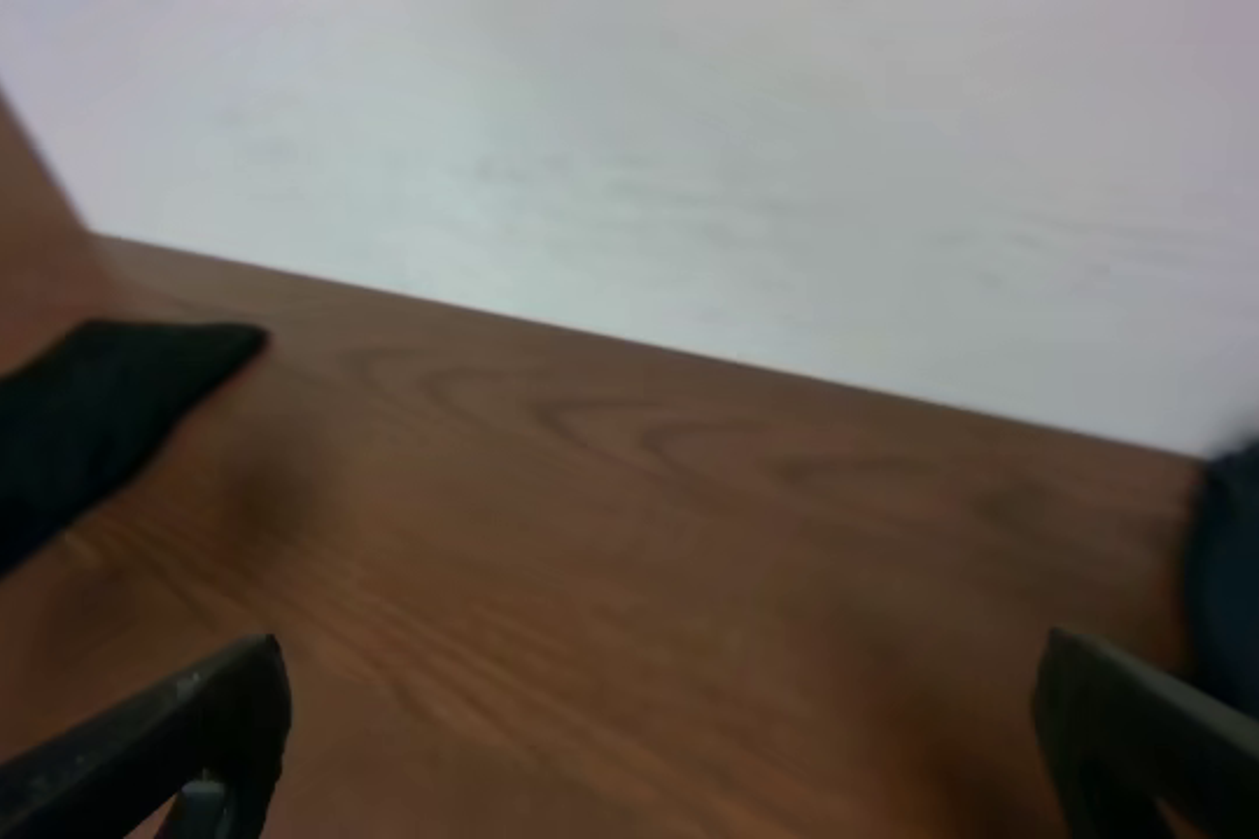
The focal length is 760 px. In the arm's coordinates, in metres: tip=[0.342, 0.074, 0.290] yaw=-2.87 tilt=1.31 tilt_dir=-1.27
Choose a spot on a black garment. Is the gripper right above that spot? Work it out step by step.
Black garment: pixel (1255, 497)
Where the gripper would land: below the image
Gap right in the image ≈ 0.274 m
Gap up in the image ≈ 0.209 m
Image right, in the arm's axes = (cos(yaw), sin(yaw)) = (cos(-2.87), sin(-2.87)) = (-0.963, -0.268)
Image up, in the arm's axes = (-sin(yaw), cos(yaw)) = (0.268, -0.963)
Move = gap right * image right + gap up * image up = 0.274 * (-0.963, -0.268) + 0.209 * (0.268, -0.963) = (-0.208, -0.275) m
New position = tip + move = (0.342, 0.074) + (-0.208, -0.275) = (0.134, -0.201) m
Distance to move = sqrt((-0.208)^2 + (-0.275)^2) = 0.345 m
Lined up (within 0.02 m)? 0.345 >= 0.02, so no
